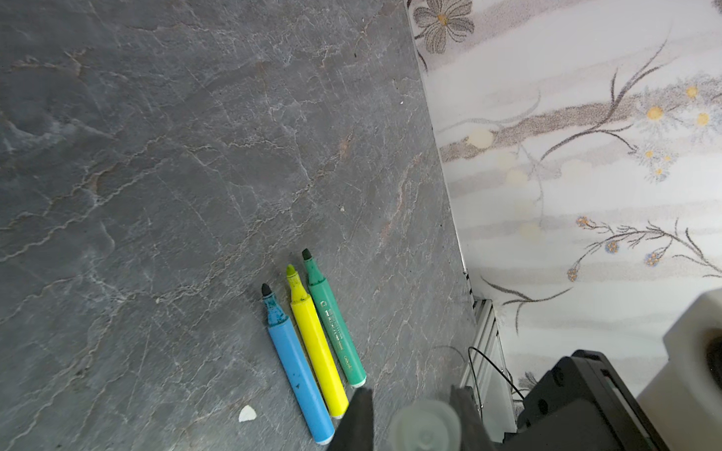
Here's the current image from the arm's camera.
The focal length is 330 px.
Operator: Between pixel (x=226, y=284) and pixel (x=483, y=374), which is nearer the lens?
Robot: Pixel (x=226, y=284)
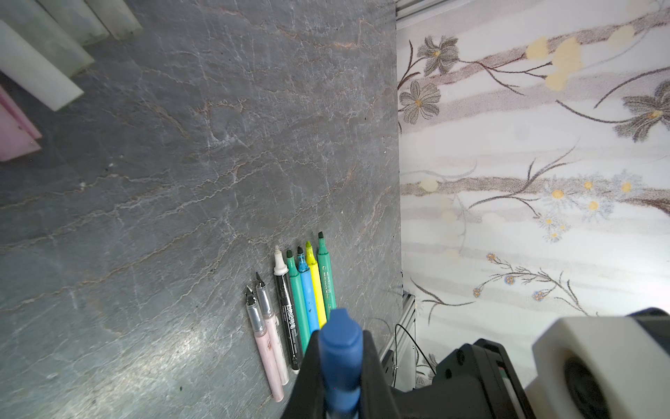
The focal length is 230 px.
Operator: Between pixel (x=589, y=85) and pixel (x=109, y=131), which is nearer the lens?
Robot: Pixel (x=109, y=131)
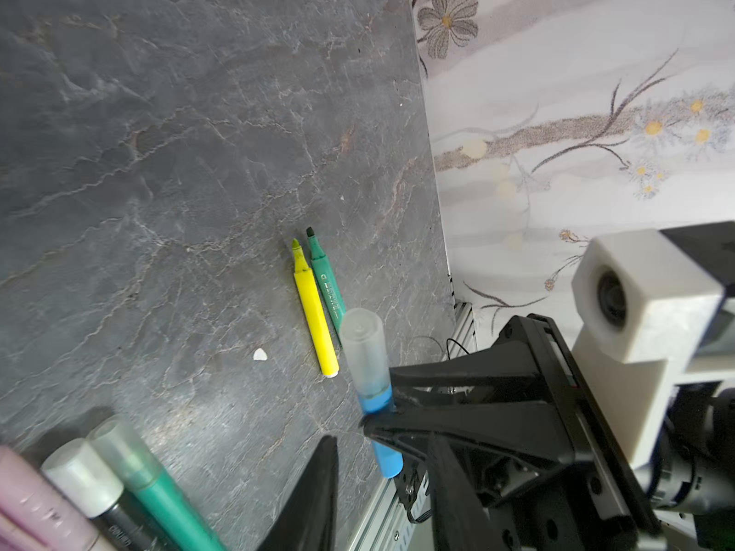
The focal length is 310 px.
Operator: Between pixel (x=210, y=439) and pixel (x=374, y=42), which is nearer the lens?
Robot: Pixel (x=210, y=439)
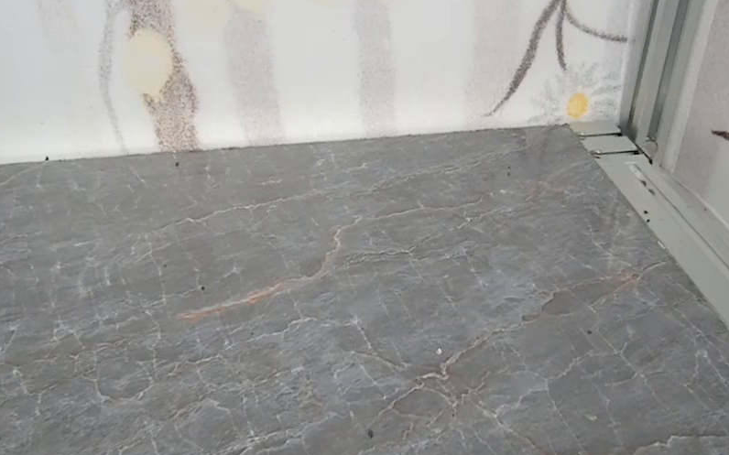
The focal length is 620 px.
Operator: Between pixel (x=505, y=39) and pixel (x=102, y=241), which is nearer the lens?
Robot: Pixel (x=102, y=241)
